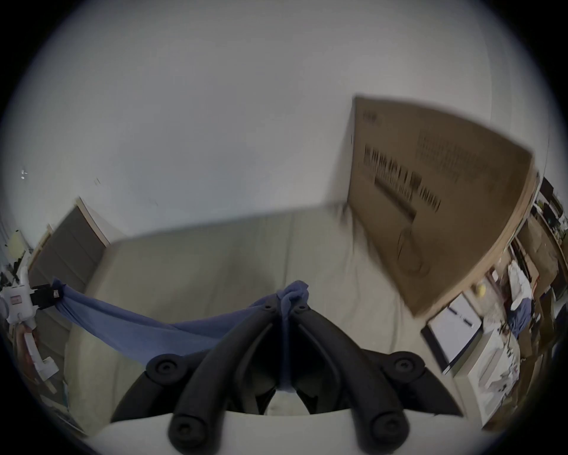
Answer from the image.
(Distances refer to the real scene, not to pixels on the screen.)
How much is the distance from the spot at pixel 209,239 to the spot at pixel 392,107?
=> 79.5 cm.
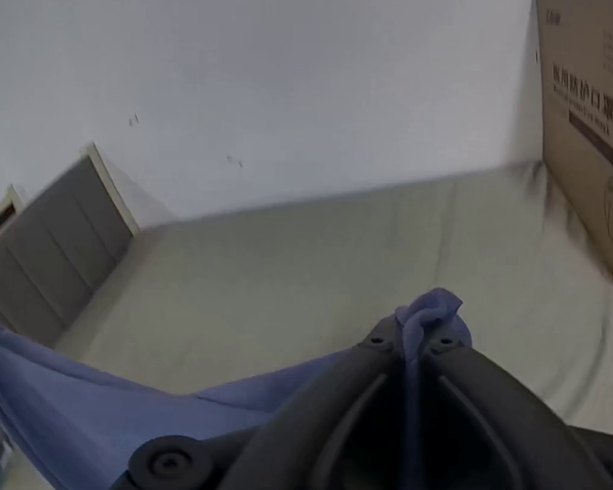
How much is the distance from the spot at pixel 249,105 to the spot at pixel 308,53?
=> 23.5 cm.
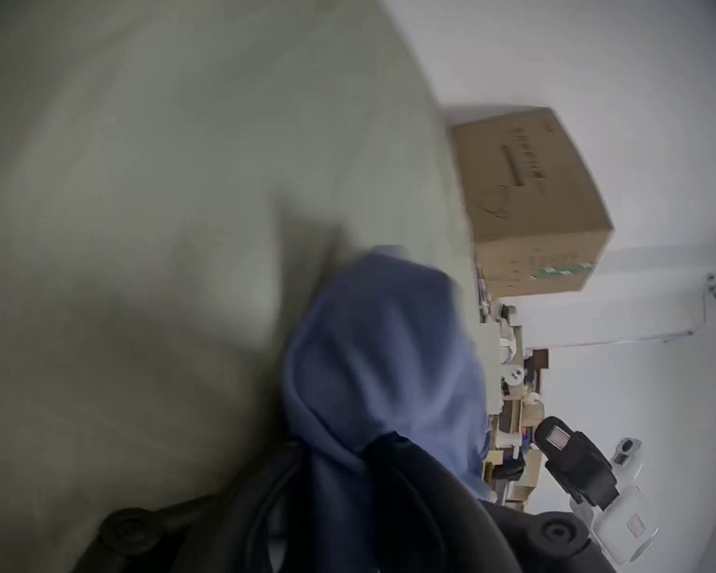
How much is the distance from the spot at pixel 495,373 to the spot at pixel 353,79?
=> 80.6 cm.
